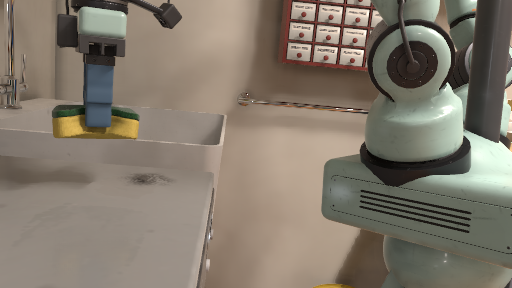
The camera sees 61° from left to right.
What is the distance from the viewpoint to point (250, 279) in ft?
5.43

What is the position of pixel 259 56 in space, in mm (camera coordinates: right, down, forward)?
(12, -306, 1503)

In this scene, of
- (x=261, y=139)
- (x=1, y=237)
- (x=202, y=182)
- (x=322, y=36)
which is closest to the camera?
(x=1, y=237)

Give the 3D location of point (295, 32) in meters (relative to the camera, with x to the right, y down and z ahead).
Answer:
(0.124, -0.350, 1.350)

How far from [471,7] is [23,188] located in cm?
82.0

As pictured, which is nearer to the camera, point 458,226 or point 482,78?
point 458,226

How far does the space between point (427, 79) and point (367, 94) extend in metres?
1.02

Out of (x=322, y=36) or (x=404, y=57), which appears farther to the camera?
(x=322, y=36)

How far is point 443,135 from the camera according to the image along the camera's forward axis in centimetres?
56.8

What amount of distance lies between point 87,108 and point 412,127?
406mm

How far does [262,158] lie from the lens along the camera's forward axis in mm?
1571

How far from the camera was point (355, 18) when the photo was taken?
53.21 inches

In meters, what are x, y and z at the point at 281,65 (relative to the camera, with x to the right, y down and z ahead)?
(0.090, -0.276, 1.513)

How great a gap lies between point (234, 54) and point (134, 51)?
343 mm

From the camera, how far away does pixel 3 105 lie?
1.07m

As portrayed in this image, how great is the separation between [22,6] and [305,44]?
0.83 meters

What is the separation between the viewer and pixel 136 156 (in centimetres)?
85.1

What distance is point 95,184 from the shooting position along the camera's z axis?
571 millimetres

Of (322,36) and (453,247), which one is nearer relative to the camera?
(453,247)

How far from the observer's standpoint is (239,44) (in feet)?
4.90

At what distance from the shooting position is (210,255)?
1630 millimetres

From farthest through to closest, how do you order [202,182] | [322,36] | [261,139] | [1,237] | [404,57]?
[261,139]
[322,36]
[202,182]
[404,57]
[1,237]
